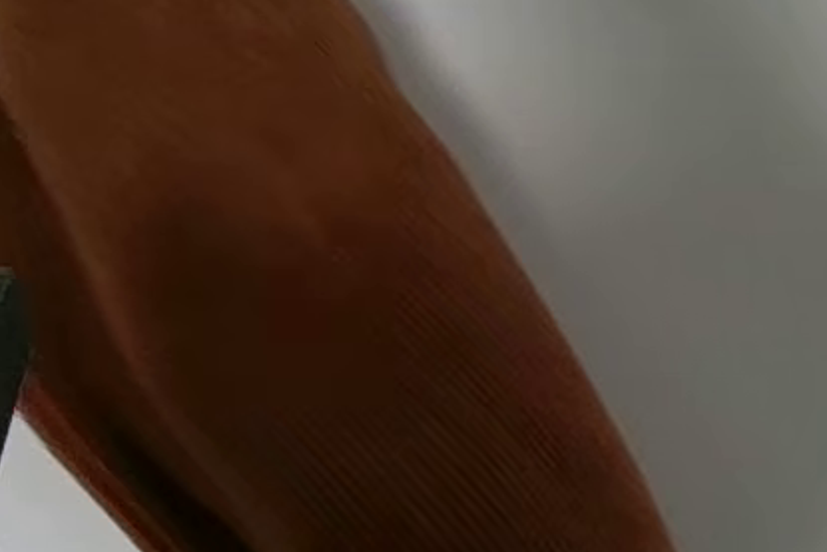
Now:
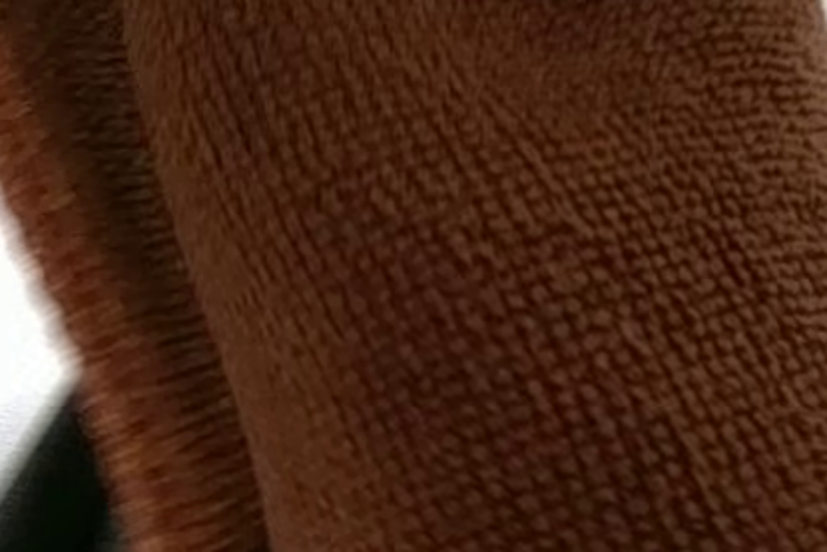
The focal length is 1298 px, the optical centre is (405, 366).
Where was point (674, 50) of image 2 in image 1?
[452, 273]
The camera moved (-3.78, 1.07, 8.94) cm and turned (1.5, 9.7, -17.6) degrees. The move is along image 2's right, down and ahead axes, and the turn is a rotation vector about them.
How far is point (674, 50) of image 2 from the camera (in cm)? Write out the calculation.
Match in image 1: (452, 273)
Lens distortion: small
With the camera's turn undone = (452, 273) rotated by (-1.5, -9.7, 17.6) degrees = (256, 291)
Disparity in x = 256 - 674 = -418 px
Pixels from centre = 256 - 405 = -149 px
Depth = (focal length * move right - pixels from centre * move ahead) / disparity = (1298 * (-3.78) - (-149) * 8.94) / (-418) = (-4906.44 - (-1332.06)) / (-418) = -3574.38 / (-418) = 8.6 cm
